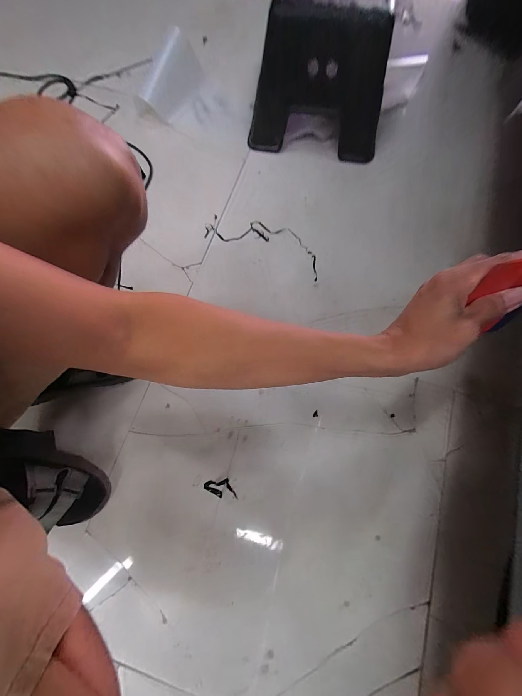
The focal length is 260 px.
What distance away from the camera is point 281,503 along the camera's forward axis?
490 millimetres

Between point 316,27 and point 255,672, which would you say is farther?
point 316,27

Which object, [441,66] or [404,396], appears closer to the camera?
[404,396]

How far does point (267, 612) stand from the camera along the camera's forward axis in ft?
1.449

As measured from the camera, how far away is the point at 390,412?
0.532 metres

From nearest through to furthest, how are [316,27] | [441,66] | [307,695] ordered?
[307,695] → [316,27] → [441,66]

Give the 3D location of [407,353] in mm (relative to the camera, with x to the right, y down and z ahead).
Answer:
(115, 4, 208)

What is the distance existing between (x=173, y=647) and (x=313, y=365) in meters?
0.547

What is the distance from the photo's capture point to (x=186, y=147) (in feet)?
2.377

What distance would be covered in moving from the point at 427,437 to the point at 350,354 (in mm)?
422

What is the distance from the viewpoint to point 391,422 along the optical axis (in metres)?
0.527

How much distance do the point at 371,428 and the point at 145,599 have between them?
498mm

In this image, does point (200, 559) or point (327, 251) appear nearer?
point (200, 559)

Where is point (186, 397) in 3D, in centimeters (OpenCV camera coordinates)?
(-15.3, 10.1, 54.1)

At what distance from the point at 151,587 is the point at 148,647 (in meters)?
0.077

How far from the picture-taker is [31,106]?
0.172 m

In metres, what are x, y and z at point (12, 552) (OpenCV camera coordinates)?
(-0.244, 0.201, 0.260)

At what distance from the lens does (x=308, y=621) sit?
1.436ft

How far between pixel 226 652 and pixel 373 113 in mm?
1182

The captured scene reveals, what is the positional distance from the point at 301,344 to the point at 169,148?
0.763 meters

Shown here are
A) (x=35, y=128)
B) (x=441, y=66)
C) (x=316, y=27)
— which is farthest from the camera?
(x=441, y=66)

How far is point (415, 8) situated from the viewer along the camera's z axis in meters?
0.916

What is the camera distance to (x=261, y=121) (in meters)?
0.805
